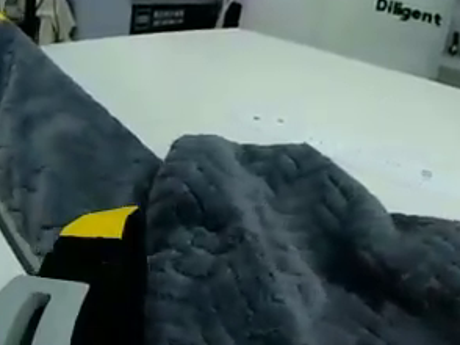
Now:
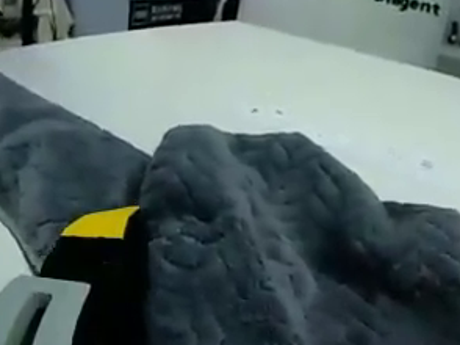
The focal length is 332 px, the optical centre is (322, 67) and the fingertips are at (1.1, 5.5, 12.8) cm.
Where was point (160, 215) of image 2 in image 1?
[169, 225]
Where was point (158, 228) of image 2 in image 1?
[167, 238]
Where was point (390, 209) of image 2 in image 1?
[397, 220]
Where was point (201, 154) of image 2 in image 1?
[210, 164]
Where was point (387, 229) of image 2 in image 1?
[394, 240]
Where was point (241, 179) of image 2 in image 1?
[250, 190]
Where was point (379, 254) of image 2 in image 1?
[387, 265]
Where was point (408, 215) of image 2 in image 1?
[415, 226]
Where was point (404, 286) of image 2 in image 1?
[413, 296]
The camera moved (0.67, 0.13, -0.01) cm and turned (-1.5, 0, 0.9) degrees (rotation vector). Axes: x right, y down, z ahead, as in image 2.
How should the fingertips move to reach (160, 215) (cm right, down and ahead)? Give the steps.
Same point in image 1: (169, 225)
Lens distortion: too large to triangulate
Estimated depth ≈ 14.6 cm
Right of the camera ≈ -8.5 cm
Down from the camera ≈ 7.7 cm
Offset = (right, down, depth) − fingertips = (-8.5, 7.7, 14.6) − (1.1, 5.5, 12.8) = (-9.6, 2.2, 1.8) cm
Between the fingers? no
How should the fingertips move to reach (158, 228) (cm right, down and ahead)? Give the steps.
Same point in image 1: (167, 238)
Lens distortion: too large to triangulate
Estimated depth ≈ 14.0 cm
Right of the camera ≈ -8.3 cm
Down from the camera ≈ 8.2 cm
Offset = (right, down, depth) − fingertips = (-8.3, 8.2, 14.0) − (1.1, 5.5, 12.8) = (-9.4, 2.7, 1.2) cm
Between the fingers? no
